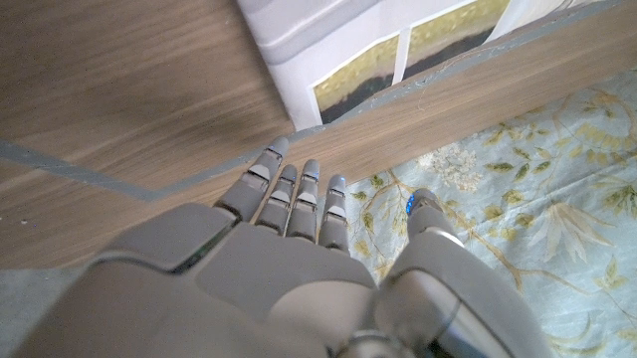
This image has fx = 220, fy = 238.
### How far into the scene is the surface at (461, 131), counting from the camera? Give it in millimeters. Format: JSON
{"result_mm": 454}

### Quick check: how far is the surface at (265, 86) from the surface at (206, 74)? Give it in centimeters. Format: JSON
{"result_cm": 4.3}

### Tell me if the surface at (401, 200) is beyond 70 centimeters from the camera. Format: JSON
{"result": false}

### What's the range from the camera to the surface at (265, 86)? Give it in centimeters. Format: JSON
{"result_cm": 18.1}

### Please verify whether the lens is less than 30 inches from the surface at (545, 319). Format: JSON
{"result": true}

